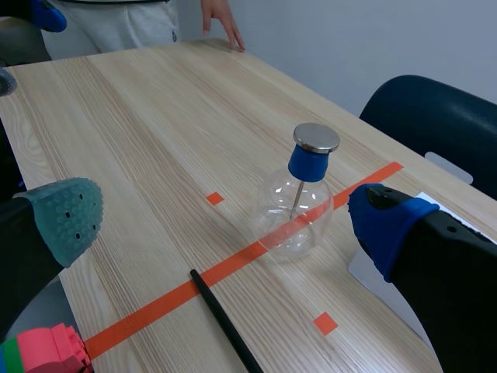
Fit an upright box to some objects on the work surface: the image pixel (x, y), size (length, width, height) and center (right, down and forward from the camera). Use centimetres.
1. clear glass bottle: [292, 212]; [7.6, 7.2, 15.6]; [5.2, 1.9, 34.0] cm

